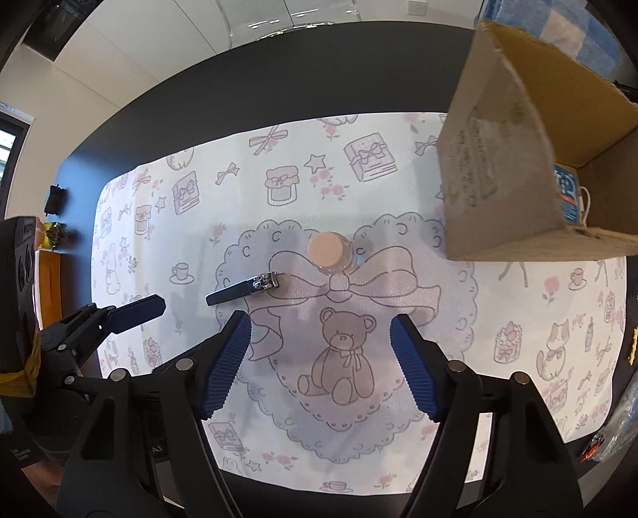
Operator: Please estimate how far the point at (203, 281) lies from the point at (419, 208). In centimeters, please. Just the number.
Robot: 15.6
Operator: What depth would a depth sensor at the camera report for the point at (284, 464) in centimeters? Just the number.
Robot: 13.8
Operator: Which is nearer to the camera, would you say: the point at (419, 208) or the point at (203, 281)?
Robot: point at (419, 208)
